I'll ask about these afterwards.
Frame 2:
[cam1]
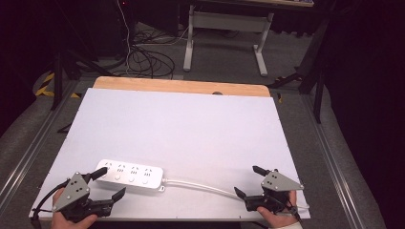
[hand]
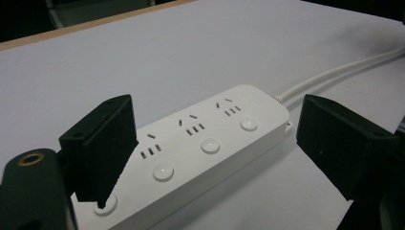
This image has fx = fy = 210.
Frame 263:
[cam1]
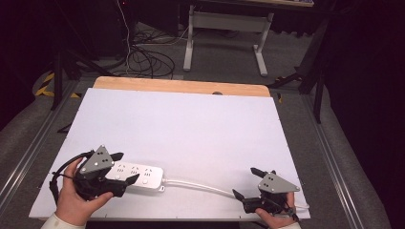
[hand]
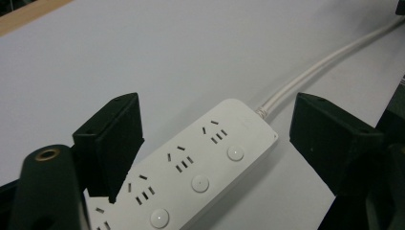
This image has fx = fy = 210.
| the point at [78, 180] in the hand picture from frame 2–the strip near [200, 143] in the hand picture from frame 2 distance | 110 millimeters |
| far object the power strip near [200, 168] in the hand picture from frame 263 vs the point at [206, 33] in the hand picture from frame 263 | The point at [206, 33] in the hand picture from frame 263 |
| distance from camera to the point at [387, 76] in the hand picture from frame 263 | 272 millimeters |
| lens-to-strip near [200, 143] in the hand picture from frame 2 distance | 171 millimeters |
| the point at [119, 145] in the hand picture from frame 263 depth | 85 millimeters |
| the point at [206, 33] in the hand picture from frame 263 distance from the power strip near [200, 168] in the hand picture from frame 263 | 232 millimeters |
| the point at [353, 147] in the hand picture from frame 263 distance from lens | 72 millimeters |
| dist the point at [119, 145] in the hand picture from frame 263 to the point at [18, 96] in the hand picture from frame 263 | 293 millimeters |
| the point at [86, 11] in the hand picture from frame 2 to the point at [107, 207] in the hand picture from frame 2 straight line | 2035 millimeters |
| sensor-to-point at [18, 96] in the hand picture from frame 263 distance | 279 millimeters |
